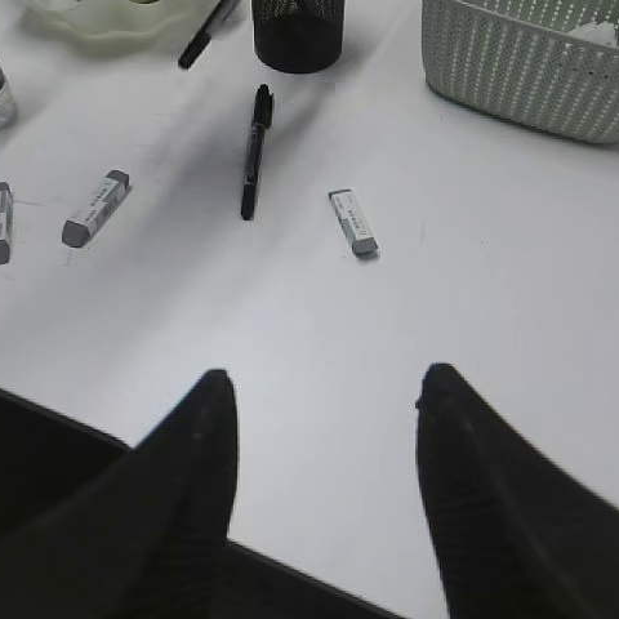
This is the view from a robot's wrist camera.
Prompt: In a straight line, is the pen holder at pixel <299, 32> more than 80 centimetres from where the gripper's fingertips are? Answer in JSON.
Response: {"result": false}

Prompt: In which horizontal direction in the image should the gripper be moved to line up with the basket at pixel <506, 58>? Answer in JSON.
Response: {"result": "right"}

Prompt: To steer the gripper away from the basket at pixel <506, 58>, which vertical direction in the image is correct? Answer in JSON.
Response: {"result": "down"}

